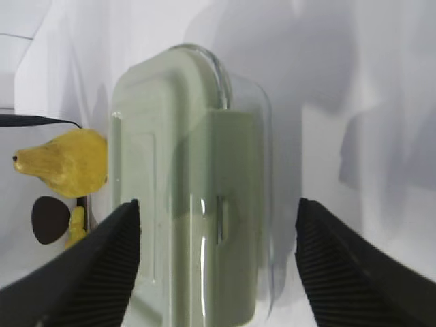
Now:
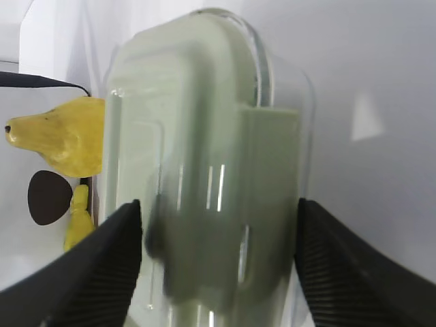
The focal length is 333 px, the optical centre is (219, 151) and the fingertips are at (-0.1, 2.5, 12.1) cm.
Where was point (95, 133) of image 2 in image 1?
[86, 157]
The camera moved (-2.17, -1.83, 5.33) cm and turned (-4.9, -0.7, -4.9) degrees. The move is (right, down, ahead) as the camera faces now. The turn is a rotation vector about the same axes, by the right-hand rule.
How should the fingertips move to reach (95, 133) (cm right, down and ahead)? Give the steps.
Match in image 1: (86, 157)
Lens distortion: small
Corrected for the turn = (86, 157) rotated by (4.9, 0.7, 4.9) degrees = (91, 117)
Parallax in y = 117 - 133 = -16 px
Pixels from centre = 117 - 151 = -34 px
Depth = (focal length * move down - pixels from centre * move ahead) / parallax = (333 * (-1.83) - (-34) * 5.33) / (-16) = (-609.39 - (-181.22)) / (-16) = -428.17 / (-16) = 26.8 cm
Right of the camera = (x - centre x) * depth / focal length = (95 - 219) * 26.8 / 333 = -10.0 cm
Down from the camera = (y - centre y) * depth / focal length = (133 - 151) * 26.8 / 333 = -1.4 cm
Offset = (right, down, depth) - fingertips = (-10.0, -1.4, 26.8) - (-0.1, 2.5, 12.1) = (-9.9, -3.9, 14.7) cm
Would the fingertips close on that exact spot? no
